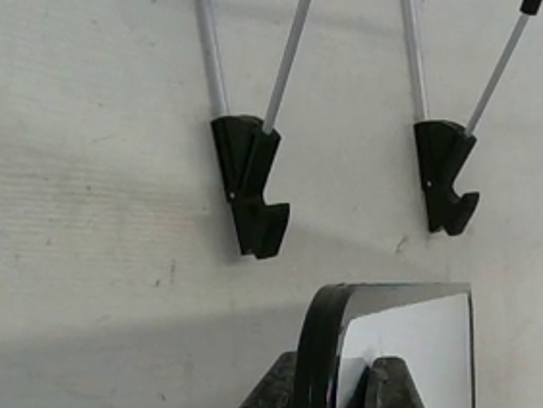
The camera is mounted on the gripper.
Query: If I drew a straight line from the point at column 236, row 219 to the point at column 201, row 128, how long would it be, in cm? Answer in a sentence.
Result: The point at column 236, row 219 and the point at column 201, row 128 are 5 cm apart.
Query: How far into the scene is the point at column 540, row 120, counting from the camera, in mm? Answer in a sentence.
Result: From where the picture was taken, the point at column 540, row 120 is about 564 mm away.
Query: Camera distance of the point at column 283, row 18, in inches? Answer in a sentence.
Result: The point at column 283, row 18 lies at roughly 17 in from the camera.
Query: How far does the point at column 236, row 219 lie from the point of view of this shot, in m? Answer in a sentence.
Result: Looking through the camera, the point at column 236, row 219 is about 0.40 m away.
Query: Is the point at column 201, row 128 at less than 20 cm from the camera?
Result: No
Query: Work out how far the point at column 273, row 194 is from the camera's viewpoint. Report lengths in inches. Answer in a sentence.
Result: The point at column 273, row 194 sits 17 in from the camera.
